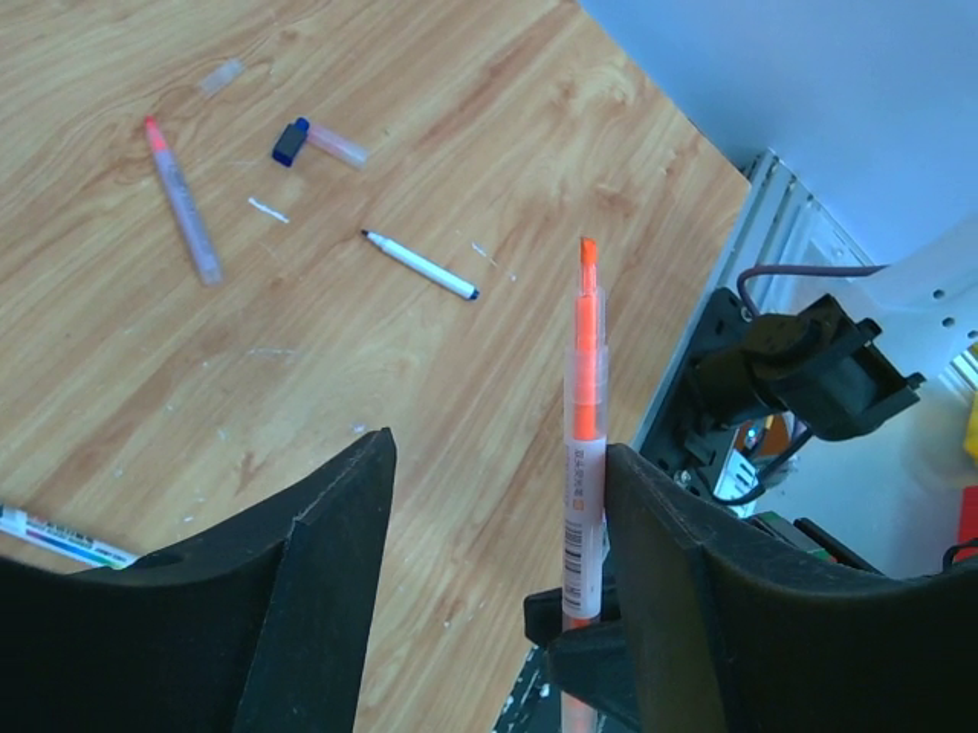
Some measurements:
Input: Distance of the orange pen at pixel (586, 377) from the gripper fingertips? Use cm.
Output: 3.1
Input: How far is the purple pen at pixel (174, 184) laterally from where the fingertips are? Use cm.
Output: left: 18.6
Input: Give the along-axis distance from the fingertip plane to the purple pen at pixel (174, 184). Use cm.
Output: 20.9
